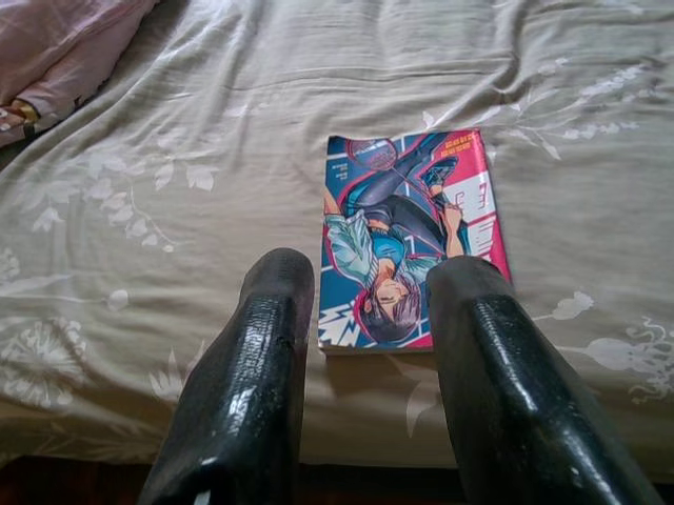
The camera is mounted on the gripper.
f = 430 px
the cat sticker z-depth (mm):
Not visible
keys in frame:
No
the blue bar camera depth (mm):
No blue bar in this image
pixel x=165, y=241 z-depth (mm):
408
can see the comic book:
Yes
